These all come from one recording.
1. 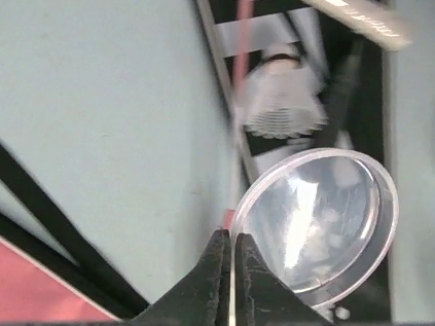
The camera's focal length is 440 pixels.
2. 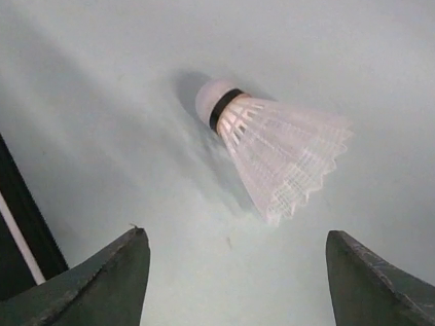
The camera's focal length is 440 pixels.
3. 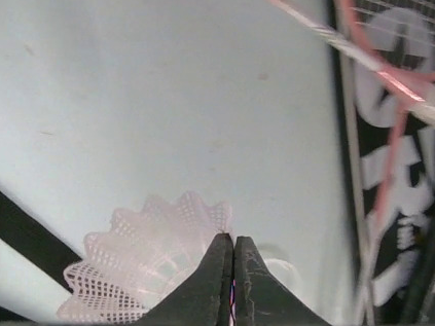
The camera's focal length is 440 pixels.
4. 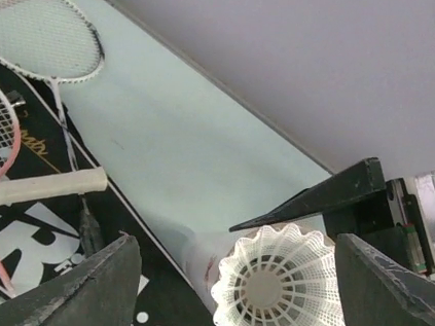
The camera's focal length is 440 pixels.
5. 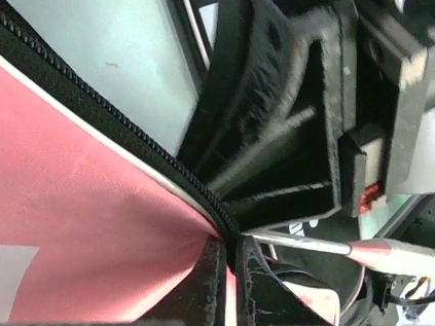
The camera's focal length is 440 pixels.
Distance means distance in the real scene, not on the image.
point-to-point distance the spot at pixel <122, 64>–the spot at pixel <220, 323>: 20.1 centimetres
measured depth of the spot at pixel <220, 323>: 7.5 centimetres
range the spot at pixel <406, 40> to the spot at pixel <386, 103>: 2.6 centimetres
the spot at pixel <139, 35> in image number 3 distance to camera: 25.1 centimetres
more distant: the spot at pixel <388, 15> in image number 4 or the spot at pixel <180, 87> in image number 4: The spot at pixel <180, 87> in image number 4
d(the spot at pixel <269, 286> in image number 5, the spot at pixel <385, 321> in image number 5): 47.1 centimetres
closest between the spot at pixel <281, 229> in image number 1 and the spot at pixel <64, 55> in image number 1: The spot at pixel <281, 229> in image number 1
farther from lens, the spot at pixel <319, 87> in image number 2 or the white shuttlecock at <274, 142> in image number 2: The spot at pixel <319, 87> in image number 2
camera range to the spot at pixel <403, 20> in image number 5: 10.5 centimetres
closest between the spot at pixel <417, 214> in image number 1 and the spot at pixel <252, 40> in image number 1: The spot at pixel <252, 40> in image number 1
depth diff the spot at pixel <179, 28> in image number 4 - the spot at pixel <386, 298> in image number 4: 81.3 centimetres
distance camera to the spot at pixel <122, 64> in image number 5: 25.0 centimetres
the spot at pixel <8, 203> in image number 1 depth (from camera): 32.6 centimetres
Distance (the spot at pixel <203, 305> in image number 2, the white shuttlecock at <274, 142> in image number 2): 8.7 centimetres
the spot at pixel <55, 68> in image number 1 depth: 33.9 centimetres
